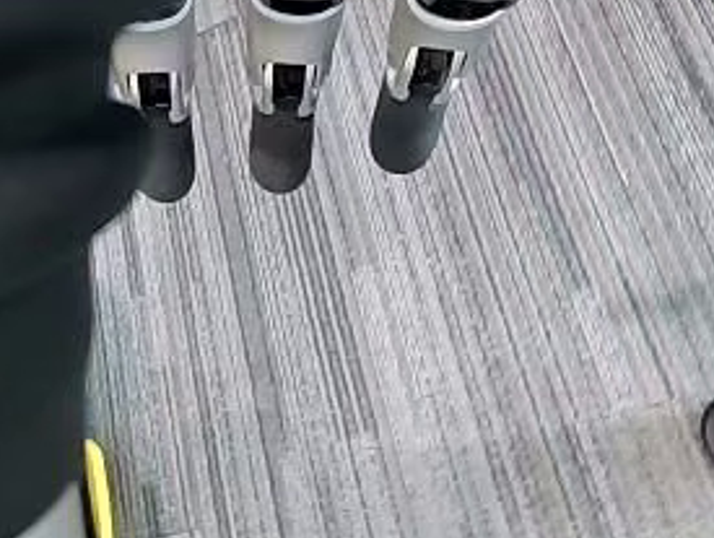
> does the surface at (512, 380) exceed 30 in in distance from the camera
No.
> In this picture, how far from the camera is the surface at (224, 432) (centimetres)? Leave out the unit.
68
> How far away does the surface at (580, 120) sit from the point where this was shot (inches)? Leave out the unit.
25
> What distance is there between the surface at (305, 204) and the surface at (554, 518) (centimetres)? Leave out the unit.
32
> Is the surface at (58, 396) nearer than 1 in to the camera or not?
No.
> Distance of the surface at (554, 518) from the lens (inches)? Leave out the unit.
23
